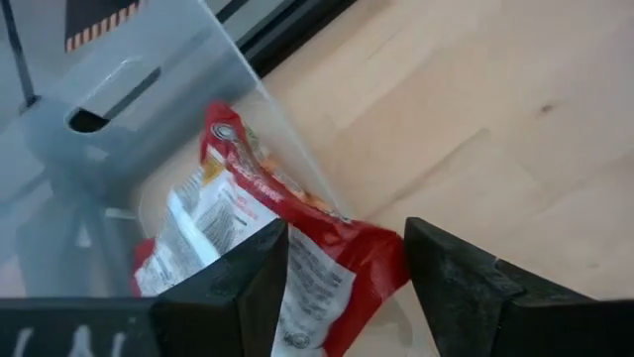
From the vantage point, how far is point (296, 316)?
10.8 cm

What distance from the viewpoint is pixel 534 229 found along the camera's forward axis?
0.140 meters

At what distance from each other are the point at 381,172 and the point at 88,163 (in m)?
0.168

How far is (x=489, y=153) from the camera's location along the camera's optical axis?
152mm

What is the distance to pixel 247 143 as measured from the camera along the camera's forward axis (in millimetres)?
138

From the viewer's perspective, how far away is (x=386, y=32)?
0.606 ft

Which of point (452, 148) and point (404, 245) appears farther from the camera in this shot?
point (452, 148)

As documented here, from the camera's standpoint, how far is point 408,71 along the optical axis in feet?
0.574

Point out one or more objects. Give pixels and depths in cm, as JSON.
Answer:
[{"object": "red-pink noodle packet", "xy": [248, 218], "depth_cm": 11.9}]

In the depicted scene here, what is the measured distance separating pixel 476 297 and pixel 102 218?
0.211 meters

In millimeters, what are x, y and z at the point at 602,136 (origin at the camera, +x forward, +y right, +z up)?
(139, 124, 20)

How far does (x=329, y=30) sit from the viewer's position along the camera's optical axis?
0.648 feet

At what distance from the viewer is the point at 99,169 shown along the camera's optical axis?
190 millimetres

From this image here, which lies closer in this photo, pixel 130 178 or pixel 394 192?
pixel 394 192

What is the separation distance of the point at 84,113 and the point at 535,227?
0.731ft

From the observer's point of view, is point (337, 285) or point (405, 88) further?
point (405, 88)

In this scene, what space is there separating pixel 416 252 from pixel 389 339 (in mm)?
74

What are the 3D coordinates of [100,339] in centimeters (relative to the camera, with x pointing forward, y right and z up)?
(3.5, -2.4, -1.8)
